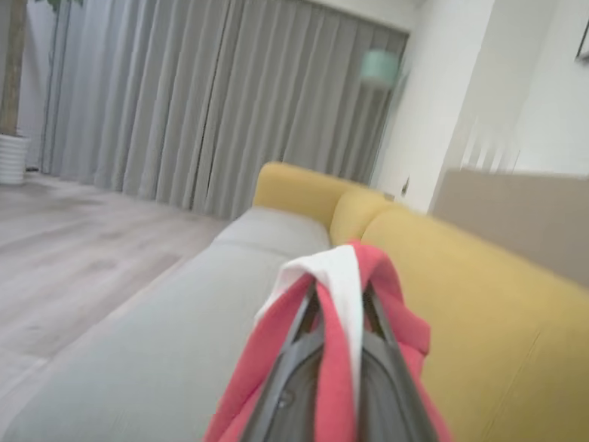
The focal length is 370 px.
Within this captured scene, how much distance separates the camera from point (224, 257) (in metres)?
1.325

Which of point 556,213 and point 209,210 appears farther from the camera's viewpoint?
point 209,210

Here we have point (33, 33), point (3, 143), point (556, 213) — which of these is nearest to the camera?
point (556, 213)

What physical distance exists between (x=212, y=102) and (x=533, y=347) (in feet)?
11.639

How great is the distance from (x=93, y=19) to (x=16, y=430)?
12.618 ft

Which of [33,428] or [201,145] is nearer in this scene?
[33,428]

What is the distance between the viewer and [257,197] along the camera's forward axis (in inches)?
113.33

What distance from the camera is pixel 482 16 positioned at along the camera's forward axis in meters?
1.663

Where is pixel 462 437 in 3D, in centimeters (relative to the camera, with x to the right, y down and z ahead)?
(22.1, 28.6, 44.3)

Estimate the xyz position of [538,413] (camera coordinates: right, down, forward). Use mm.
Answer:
(293, 232, 396)

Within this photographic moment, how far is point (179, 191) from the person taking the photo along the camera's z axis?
12.180 ft

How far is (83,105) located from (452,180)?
3372 mm

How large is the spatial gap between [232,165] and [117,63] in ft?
4.240

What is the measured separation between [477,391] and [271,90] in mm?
3442

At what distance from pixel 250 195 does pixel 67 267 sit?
79.83 inches

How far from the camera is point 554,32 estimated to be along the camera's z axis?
1.526m

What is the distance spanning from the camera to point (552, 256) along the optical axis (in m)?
0.815

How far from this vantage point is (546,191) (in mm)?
906

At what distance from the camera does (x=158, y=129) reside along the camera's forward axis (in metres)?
3.634

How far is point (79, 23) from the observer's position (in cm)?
351.4

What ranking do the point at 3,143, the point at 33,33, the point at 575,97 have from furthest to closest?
the point at 33,33, the point at 3,143, the point at 575,97

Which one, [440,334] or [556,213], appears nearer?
[440,334]

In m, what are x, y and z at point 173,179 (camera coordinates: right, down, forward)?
(-1.122, -0.375, 3.699)
